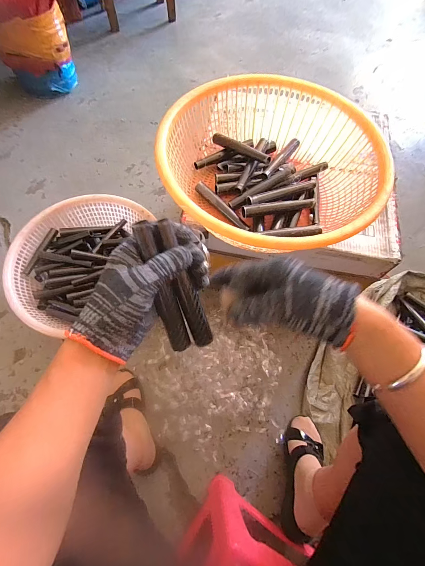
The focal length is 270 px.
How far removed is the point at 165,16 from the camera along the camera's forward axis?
51.97 inches

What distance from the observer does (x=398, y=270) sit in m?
0.90

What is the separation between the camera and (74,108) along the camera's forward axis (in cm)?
108.0

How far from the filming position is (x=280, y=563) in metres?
0.40

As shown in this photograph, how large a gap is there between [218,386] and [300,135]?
2.001 ft

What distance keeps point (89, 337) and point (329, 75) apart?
1531 mm

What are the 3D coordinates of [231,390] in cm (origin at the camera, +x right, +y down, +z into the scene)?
(4.7, 26.1, 67.0)

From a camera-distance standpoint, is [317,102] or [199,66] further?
[199,66]

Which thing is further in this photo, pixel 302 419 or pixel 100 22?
pixel 100 22

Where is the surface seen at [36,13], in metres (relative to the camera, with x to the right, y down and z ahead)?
(-0.564, -0.867, 0.882)

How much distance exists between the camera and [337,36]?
52.78 inches

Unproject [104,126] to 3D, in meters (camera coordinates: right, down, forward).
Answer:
(-0.414, -0.603, 1.057)

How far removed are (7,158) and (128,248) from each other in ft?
3.44

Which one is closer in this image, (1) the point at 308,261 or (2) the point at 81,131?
(1) the point at 308,261

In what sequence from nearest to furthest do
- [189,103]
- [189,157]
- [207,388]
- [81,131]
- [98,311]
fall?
[98,311] → [189,103] → [189,157] → [207,388] → [81,131]

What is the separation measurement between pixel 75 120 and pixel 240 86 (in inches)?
31.36

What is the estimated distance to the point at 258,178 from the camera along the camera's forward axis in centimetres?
57.7

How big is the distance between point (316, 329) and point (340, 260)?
361 millimetres

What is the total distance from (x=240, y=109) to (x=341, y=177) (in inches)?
10.28

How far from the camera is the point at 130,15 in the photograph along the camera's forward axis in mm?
1303

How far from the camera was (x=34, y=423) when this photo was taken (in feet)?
0.69

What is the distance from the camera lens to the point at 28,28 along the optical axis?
88.7 cm

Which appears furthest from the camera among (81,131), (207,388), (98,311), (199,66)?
(199,66)
